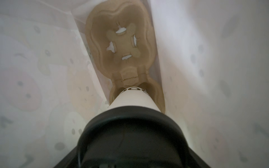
Quick one: depth of the brown pulp carrier at (x=120, y=43)?
=> 155 millimeters.
How far away does the spot at (x=117, y=26) sit from the point where this was shot?
=> 139 millimeters.
Distance from camera to the spot at (x=125, y=39): does it exceed 100 millimeters? Reply YES or NO.
=> YES.
Is the spot at (x=174, y=151) at less than 40 millimeters from the camera? Reply YES or NO.
=> NO.
In this picture, how far from the camera is the spot at (x=119, y=32)?
=> 146 millimeters.
whats closer to the camera the spot at (x=187, y=154) or the spot at (x=134, y=53)
=> The spot at (x=187, y=154).
Estimate the distance from the camera to the spot at (x=186, y=144).
=> 66 millimeters.
